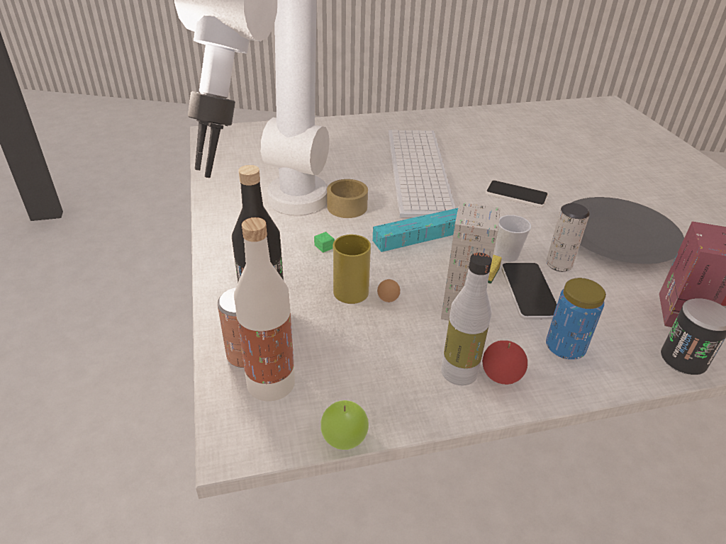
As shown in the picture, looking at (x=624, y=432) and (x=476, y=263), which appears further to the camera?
(x=624, y=432)

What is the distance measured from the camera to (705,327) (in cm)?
88.8

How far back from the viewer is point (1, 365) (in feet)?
6.907

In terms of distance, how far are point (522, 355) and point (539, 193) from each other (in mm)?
610

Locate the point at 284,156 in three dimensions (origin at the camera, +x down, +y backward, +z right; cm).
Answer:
(-24.6, -122.5, -16.6)

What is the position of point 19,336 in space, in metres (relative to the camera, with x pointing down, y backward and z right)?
(0.247, -2.225, -1.323)

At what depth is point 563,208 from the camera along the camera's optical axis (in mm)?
1098

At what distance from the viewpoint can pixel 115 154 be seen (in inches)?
134.17

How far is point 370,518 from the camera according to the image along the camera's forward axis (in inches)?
66.44

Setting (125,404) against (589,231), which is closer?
(589,231)

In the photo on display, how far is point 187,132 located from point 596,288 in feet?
10.643

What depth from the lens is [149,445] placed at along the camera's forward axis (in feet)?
6.097

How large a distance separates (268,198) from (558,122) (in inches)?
37.34

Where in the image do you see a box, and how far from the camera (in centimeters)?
[695, 270], 96.2 centimeters

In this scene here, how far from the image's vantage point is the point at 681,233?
124.2 centimetres

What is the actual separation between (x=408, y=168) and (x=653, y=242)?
1.918 ft

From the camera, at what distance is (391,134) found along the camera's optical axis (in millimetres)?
1609

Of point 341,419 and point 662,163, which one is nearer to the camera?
point 341,419
